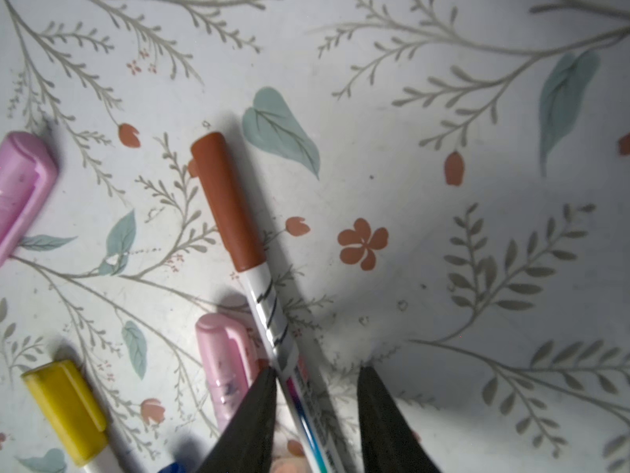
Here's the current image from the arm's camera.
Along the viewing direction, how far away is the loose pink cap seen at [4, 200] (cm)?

roughly 9.9 centimeters

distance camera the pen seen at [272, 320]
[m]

roughly 0.091 meters

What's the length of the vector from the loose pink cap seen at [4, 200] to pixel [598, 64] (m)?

roughly 0.200 meters

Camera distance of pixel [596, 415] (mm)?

roughly 87 millimeters

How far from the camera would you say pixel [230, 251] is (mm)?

roughly 88 millimeters

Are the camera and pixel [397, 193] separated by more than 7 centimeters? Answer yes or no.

yes

